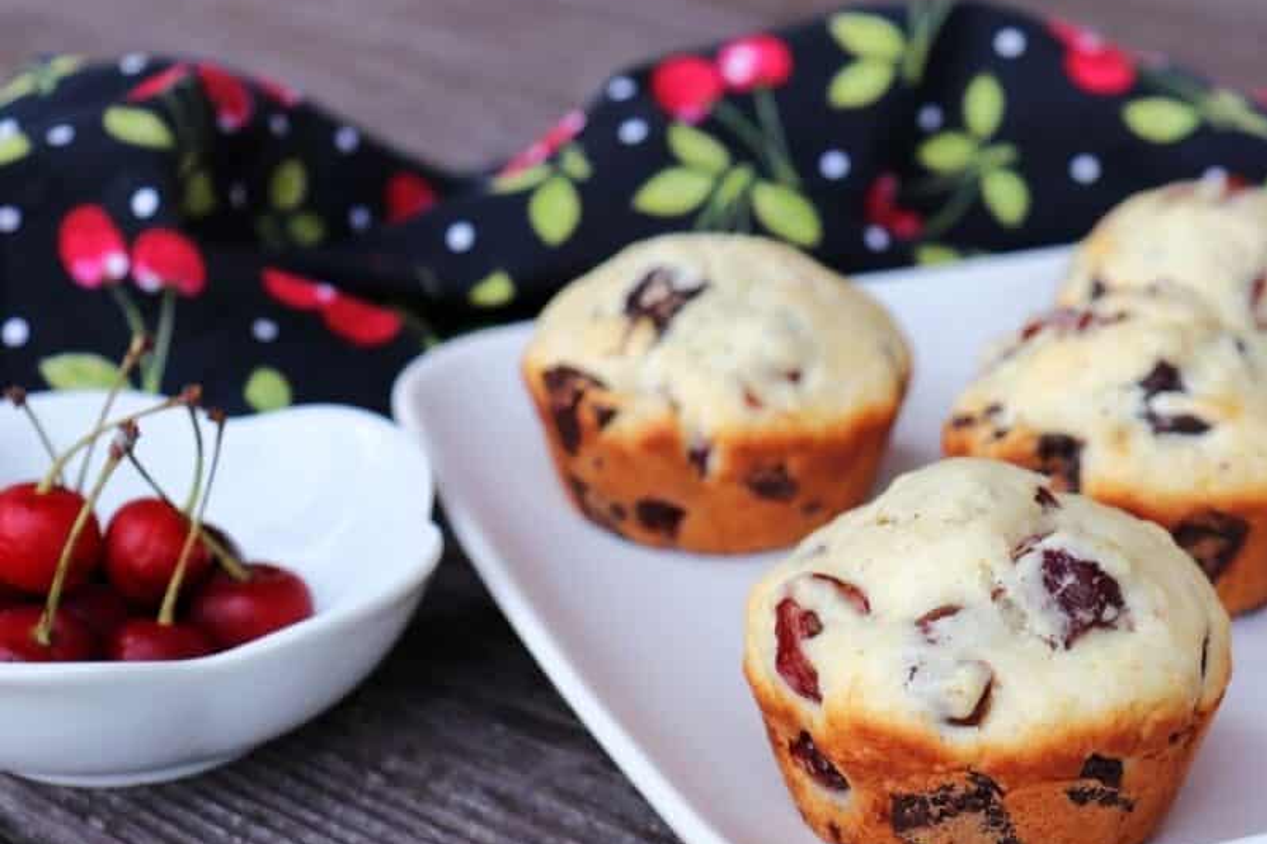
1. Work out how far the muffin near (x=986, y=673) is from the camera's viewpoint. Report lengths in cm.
41.7 cm.
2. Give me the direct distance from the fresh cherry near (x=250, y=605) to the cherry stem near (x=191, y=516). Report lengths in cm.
1.8 cm.
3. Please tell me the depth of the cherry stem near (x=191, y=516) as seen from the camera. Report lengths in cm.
46.5 cm.
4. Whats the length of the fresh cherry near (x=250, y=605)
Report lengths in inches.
0.8 in.
